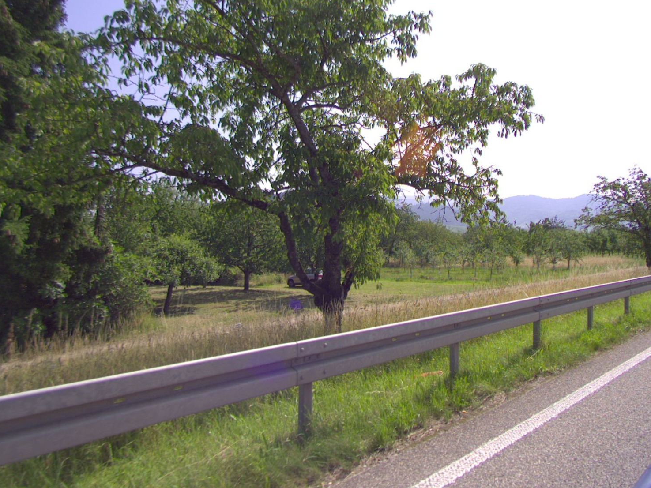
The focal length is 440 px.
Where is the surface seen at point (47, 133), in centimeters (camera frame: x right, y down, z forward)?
(-370, -141, 579)

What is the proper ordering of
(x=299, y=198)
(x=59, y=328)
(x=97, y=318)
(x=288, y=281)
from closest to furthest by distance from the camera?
1. (x=299, y=198)
2. (x=59, y=328)
3. (x=97, y=318)
4. (x=288, y=281)

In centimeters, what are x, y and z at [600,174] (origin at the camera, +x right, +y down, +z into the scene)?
(1716, -418, 2726)

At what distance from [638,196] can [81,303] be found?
31086 mm

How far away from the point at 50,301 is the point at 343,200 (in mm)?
12882

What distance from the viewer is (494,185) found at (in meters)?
9.31

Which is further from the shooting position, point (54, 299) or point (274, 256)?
point (274, 256)

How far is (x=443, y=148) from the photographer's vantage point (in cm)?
960

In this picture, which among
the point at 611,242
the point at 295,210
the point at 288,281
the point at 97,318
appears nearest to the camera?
the point at 295,210

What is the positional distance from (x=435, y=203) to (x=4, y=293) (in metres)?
13.1

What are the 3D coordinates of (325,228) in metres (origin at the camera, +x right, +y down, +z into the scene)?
(0.01, -0.29, 8.59)

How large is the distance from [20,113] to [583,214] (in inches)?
1136

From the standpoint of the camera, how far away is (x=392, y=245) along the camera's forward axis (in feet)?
255

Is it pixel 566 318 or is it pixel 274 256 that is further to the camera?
pixel 274 256

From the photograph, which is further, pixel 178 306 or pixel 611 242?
pixel 611 242

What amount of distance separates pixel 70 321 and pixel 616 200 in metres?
31.7

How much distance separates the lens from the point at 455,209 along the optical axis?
10.4 metres

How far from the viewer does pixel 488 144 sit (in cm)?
1033

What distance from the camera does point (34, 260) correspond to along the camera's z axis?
13524 millimetres

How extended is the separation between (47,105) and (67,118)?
0.51 m

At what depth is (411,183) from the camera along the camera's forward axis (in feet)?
33.1

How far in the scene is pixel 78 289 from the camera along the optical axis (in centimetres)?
1469

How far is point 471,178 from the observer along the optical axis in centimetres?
969
